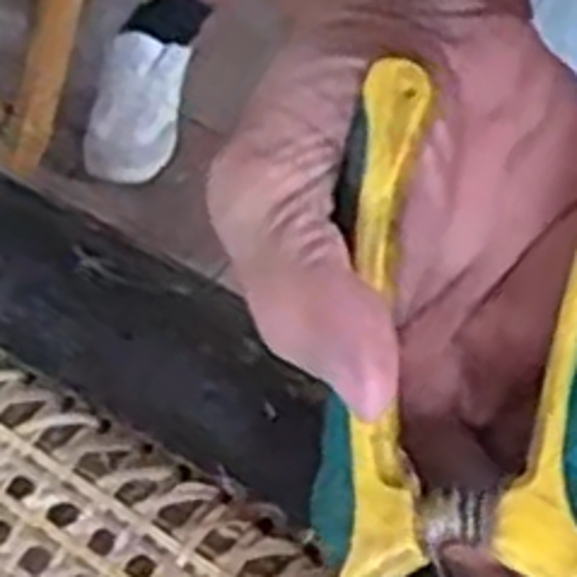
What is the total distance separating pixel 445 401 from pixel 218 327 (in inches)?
3.18

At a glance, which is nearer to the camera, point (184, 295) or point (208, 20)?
point (184, 295)

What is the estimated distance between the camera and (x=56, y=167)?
151.0cm

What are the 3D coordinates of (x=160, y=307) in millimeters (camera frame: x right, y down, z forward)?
(-35, 5, 379)

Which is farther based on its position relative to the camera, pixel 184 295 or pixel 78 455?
pixel 184 295

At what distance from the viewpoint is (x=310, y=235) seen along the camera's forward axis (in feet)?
0.97

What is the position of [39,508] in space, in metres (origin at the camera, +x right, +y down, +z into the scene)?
(-0.062, 0.054, 0.342)

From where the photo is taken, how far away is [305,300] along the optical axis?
285 millimetres

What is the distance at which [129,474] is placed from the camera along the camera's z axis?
0.34 m

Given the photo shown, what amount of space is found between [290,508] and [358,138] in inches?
3.51

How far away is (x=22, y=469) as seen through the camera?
1.135ft

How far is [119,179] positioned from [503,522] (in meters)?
1.28

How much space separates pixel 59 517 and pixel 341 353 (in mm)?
101

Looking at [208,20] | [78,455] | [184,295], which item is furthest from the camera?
[208,20]

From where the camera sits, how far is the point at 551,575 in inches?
11.00

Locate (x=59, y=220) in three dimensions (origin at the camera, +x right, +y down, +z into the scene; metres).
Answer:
(-0.066, -0.019, 0.402)

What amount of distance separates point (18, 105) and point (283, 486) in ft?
3.68

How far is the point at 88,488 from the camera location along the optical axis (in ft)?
1.11

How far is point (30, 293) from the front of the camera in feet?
1.24

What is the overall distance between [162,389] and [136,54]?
1220mm

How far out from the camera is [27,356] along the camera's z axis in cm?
36.2

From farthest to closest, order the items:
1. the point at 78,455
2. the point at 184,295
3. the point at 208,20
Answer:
the point at 208,20
the point at 184,295
the point at 78,455
